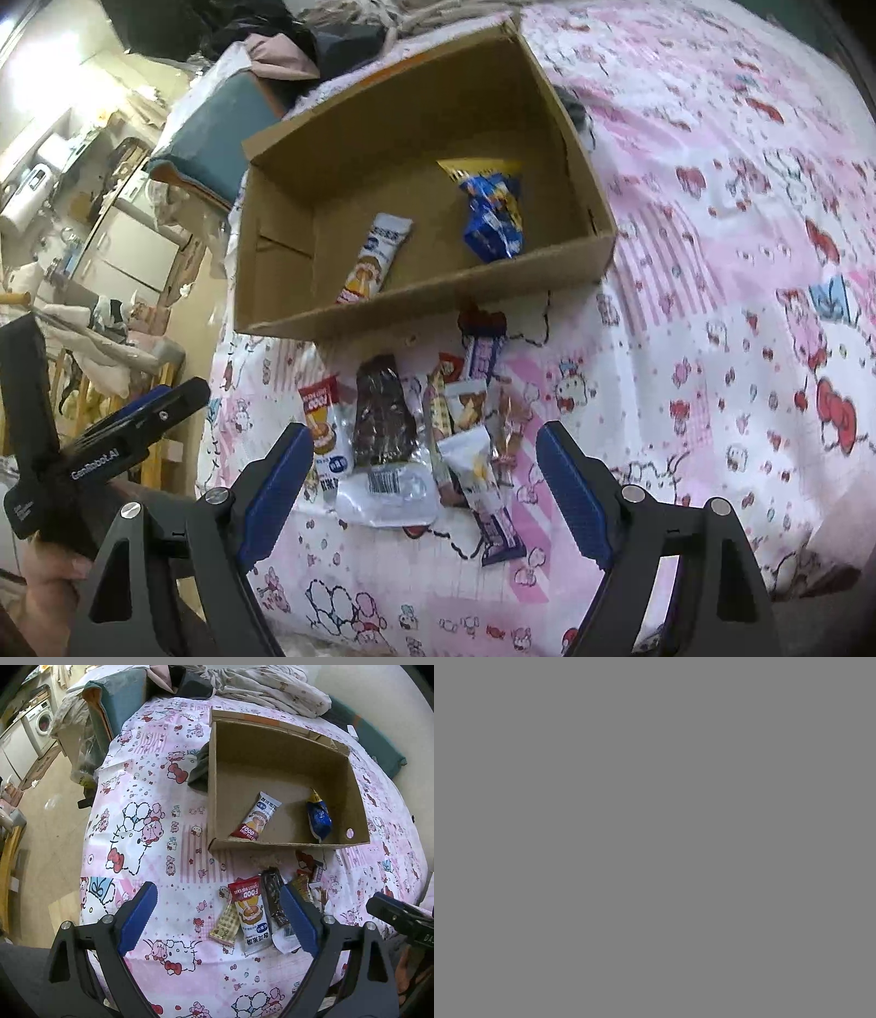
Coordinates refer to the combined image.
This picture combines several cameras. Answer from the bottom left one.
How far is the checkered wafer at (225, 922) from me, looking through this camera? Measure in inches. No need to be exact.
Estimated at 8 inches.

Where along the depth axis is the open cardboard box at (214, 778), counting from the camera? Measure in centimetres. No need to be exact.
Its depth is about 18 centimetres.

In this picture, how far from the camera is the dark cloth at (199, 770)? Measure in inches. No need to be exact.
I'd estimate 12 inches.

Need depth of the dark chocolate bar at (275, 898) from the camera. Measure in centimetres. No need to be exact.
22 centimetres.

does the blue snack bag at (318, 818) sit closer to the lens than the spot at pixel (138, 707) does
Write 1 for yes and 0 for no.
1

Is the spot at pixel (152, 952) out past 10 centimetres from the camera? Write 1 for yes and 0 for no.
1

